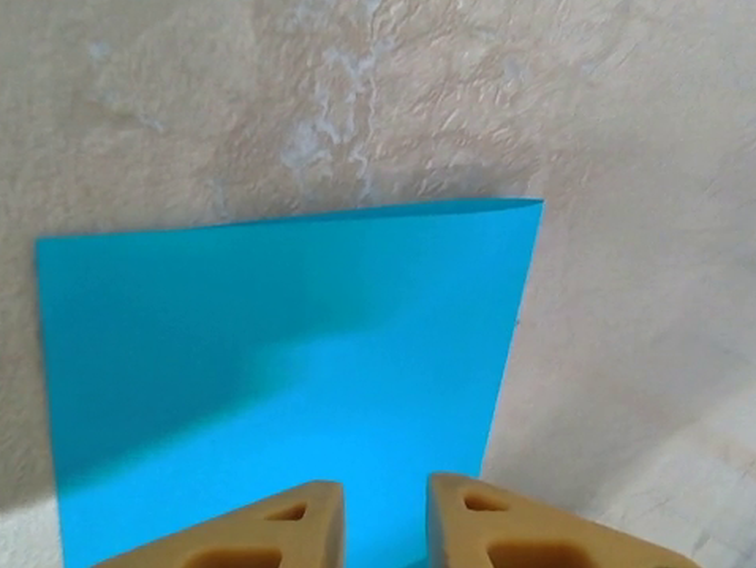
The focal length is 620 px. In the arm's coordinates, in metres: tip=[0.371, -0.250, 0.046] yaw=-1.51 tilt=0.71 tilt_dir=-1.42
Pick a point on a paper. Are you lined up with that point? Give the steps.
Paper: at (285, 326)
Going straight down, the gripper lands at: (282, 417)
Gap right in the picture ≈ 0.002 m
Gap up in the picture ≈ 0.019 m
Picture right, in the arm's axes = (cos(yaw), sin(yaw)) = (cos(-1.51), sin(-1.51)) = (0.061, -0.998)
Picture up, in the arm's axes = (-sin(yaw), cos(yaw)) = (0.998, 0.061)
Move = gap right × picture right + gap up × picture up = 0.002 × (0.061, -0.998) + 0.019 × (0.998, 0.061) = (0.019, -0.001) m
Target = tip + move = (0.371, -0.250) + (0.019, -0.001) = (0.390, -0.251) m
Distance to move = √(0.019² + (-0.001)²) = 0.019 m
Lined up (within 0.02 m)? 0.019 < 0.02, so yes
